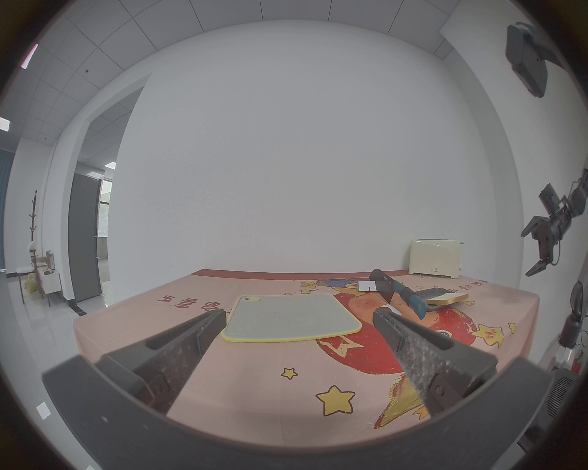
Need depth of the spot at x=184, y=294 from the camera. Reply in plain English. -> The distance from the camera to the spot at x=184, y=294 is 0.374 metres.
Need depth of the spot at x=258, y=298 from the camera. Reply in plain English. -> The distance from the camera to the spot at x=258, y=298 is 0.391 metres.
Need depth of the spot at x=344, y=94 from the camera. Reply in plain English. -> The distance from the camera to the spot at x=344, y=94 is 0.626 metres.
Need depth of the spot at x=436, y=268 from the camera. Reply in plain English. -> The distance from the camera to the spot at x=436, y=268 is 0.517 metres.
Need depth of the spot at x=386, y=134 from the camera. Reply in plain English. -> The distance from the camera to the spot at x=386, y=134 is 0.652 metres.
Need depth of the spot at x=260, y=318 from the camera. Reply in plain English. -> The distance from the camera to the spot at x=260, y=318 is 0.291 metres.
